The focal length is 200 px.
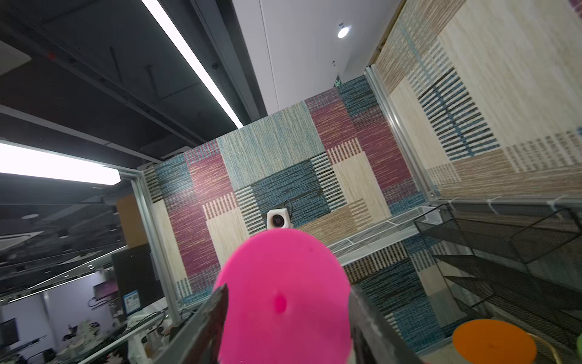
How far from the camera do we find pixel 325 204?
796mm

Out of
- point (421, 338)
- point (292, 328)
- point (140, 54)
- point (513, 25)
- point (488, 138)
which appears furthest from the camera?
point (140, 54)

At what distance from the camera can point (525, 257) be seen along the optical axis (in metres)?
0.360

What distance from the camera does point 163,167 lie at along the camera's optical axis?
82.1 cm

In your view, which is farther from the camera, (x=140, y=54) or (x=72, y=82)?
(x=140, y=54)

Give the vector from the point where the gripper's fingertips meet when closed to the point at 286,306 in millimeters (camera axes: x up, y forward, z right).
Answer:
(-6, 3, 0)

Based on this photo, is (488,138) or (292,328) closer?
(292,328)

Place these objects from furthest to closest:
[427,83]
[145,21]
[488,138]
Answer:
[145,21], [427,83], [488,138]

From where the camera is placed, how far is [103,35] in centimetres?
204.6

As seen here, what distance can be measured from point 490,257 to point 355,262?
40.9 cm

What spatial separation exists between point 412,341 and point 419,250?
11.85 inches

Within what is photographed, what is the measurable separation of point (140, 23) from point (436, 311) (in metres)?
3.125

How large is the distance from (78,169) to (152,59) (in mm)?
2560

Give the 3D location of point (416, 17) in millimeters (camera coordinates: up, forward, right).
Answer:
(409, 550, 346)

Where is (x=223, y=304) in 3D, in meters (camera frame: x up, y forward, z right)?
(-0.049, 0.085, -0.027)

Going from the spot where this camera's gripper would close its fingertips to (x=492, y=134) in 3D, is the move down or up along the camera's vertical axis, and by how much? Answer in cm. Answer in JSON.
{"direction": "up", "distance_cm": 15.2}

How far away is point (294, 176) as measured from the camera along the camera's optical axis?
31.76 inches

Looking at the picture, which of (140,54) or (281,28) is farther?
(140,54)

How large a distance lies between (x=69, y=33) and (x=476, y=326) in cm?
318.1

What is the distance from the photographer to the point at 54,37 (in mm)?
1536

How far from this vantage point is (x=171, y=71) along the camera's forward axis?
8.921ft

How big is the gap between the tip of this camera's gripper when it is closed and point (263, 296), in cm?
1.1

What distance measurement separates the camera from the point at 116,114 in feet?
7.888

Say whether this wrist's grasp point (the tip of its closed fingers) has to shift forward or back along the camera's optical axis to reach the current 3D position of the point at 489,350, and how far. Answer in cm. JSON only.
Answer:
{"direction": "forward", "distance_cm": 14.2}

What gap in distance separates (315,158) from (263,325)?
0.742 meters

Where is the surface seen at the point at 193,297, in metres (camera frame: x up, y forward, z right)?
(-0.415, 0.769, -0.356)

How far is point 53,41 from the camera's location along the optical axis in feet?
4.962
